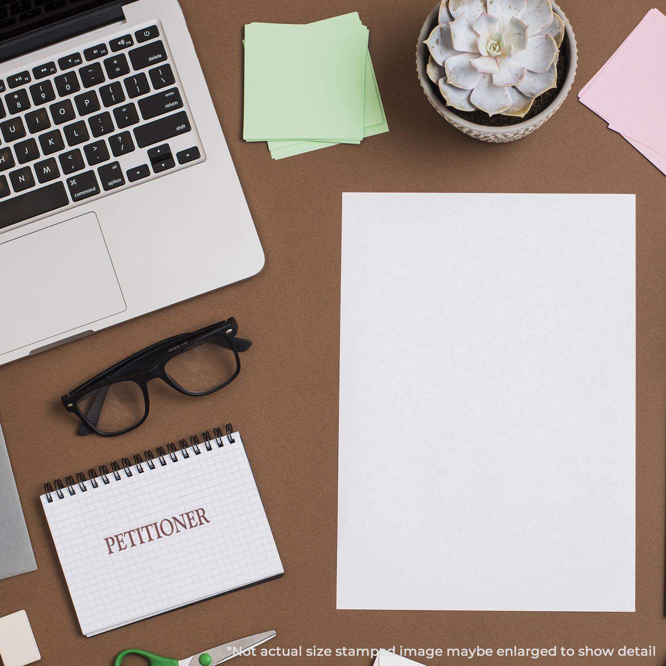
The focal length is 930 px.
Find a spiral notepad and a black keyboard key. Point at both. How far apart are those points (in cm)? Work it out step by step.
Spiral notepad: at (160, 531), depth ≈ 66.6 cm
Black keyboard key: at (162, 129), depth ≈ 64.1 cm
Gap in the image plane ≈ 28.3 cm
Depth gap = 66.6 - 64.1 = 2.5 cm
Straight-line distance = √(gap in the image plane² + depth gap²) = √(28.3² + 2.5²) = 28.4 cm
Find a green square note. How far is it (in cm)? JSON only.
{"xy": [370, 108], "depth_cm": 66.5}
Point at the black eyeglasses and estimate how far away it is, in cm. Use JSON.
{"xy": [164, 363], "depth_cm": 66.1}
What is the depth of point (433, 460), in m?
0.664
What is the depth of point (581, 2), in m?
0.666
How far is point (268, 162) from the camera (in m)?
0.672
